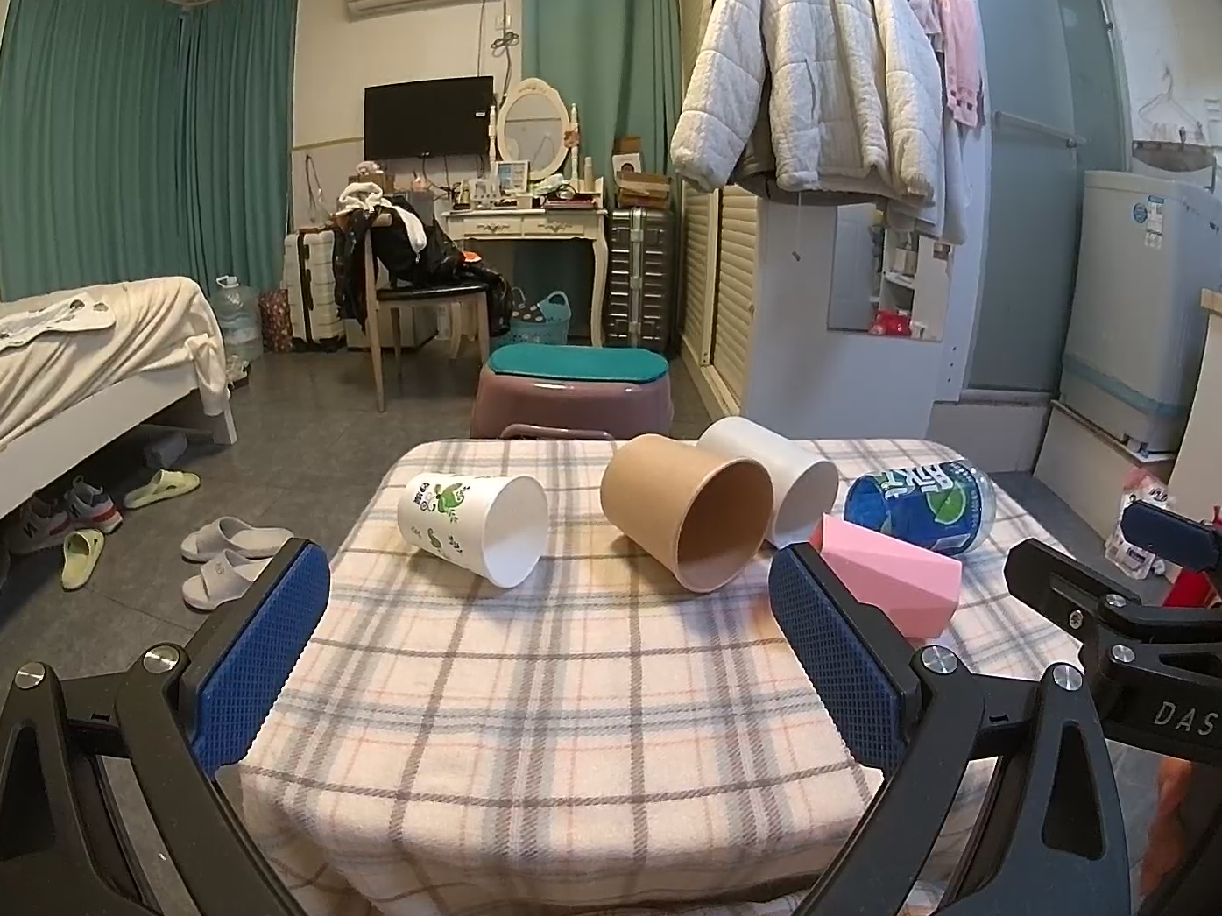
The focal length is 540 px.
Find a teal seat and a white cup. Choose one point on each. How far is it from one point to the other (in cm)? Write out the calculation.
Teal seat: pixel (521, 359), depth ≈ 94.3 cm
White cup: pixel (487, 525), depth ≈ 30.0 cm
Offset across the image ≈ 13.4 cm
Depth offset = 94.3 − 30.0 = 64.3 cm
Distance = √(offset across the image² + depth offset²) = √(13.4² + 64.3²) = 65.7 cm
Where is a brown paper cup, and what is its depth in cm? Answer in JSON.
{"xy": [672, 521], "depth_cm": 28.5}
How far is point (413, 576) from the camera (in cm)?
33.2
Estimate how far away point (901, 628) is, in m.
0.234
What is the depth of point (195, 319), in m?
1.409
